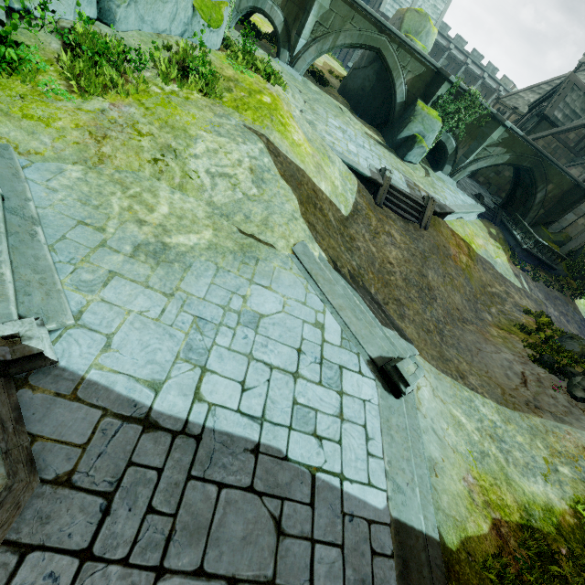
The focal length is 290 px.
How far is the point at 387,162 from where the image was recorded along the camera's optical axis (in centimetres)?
1769

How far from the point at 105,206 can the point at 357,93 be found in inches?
899

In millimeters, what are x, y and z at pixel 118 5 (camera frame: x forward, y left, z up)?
(7578, 4511, 7448)

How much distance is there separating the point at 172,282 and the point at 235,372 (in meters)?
1.91

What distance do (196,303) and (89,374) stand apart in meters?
1.88

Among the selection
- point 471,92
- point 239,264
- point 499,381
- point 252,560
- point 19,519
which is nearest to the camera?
point 19,519

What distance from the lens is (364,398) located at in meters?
5.59

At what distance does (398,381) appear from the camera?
233 inches

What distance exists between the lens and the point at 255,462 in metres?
3.99

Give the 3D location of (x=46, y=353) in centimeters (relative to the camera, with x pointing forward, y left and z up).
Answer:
(350, 295, -73)

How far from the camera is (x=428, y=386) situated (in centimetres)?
789

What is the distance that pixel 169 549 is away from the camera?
10.1 feet

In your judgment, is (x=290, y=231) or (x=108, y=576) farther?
(x=290, y=231)

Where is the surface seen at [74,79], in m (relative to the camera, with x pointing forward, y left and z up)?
(6.43, 4.79, 4.67)

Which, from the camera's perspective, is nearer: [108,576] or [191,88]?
[108,576]

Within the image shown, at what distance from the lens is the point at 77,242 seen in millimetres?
4688

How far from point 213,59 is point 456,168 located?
2008cm

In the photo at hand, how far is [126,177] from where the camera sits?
6117 mm

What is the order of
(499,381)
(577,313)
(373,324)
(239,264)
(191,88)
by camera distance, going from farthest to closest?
(577,313) → (499,381) → (191,88) → (373,324) → (239,264)

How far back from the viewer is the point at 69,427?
3277mm

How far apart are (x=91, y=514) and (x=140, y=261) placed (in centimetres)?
351

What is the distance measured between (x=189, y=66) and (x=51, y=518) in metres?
10.4

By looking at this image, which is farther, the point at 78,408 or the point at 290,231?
the point at 290,231
